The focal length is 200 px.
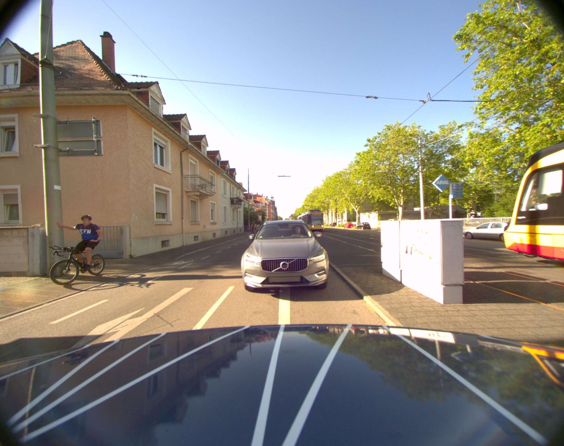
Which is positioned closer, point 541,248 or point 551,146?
point 541,248

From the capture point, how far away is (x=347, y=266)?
22.8ft

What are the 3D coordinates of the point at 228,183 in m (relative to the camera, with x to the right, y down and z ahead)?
(-7.07, -5.41, 25.73)

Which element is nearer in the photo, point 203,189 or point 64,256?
point 64,256

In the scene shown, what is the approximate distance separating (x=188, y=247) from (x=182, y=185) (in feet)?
14.3

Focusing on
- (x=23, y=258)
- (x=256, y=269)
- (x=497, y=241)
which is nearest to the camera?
(x=256, y=269)

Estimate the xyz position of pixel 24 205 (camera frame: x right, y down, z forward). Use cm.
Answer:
(-1209, -92, 924)

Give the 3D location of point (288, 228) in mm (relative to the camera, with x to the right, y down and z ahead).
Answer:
(168, 83, 5835)

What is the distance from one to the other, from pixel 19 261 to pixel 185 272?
4410mm

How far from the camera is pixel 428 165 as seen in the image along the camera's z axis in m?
26.8

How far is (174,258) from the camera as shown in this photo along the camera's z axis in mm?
10086

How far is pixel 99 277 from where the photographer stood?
6.60m

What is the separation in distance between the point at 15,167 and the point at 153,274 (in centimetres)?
911

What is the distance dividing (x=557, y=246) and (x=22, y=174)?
19792 mm

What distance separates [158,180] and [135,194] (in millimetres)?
2055

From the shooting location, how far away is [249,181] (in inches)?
1523

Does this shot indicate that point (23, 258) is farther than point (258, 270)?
Yes

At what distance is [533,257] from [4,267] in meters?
15.3

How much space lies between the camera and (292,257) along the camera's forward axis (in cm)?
400

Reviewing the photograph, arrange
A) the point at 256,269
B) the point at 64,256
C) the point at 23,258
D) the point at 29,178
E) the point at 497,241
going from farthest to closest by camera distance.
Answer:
1. the point at 497,241
2. the point at 29,178
3. the point at 23,258
4. the point at 64,256
5. the point at 256,269

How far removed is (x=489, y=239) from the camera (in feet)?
52.8

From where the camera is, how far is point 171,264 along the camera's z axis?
9.08m

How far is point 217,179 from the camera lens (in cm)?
2158
